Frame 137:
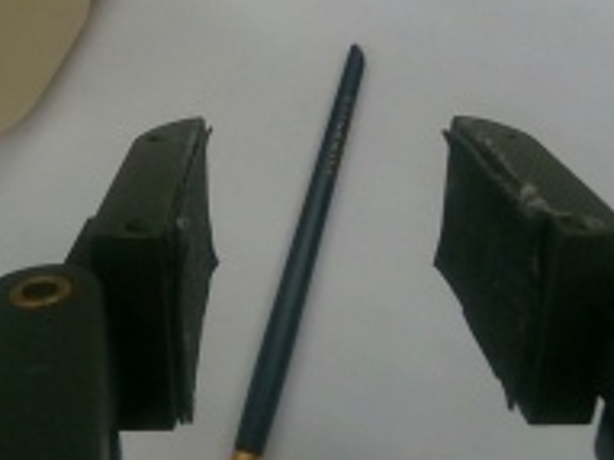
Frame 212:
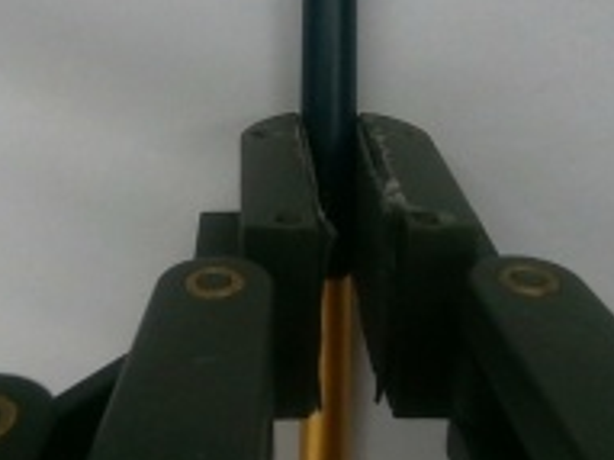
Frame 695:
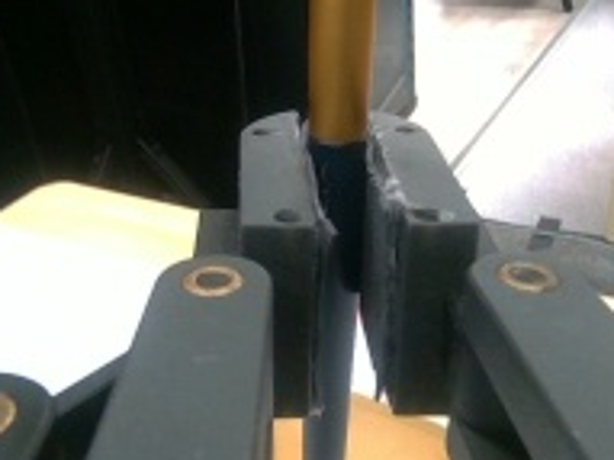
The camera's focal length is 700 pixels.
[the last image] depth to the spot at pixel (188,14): 132 cm.
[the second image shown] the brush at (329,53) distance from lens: 10 cm.
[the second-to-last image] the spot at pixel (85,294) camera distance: 12 cm.
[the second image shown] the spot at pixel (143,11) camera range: 11 cm.
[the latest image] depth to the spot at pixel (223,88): 137 cm.
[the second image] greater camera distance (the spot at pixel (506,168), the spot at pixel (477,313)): The spot at pixel (506,168).
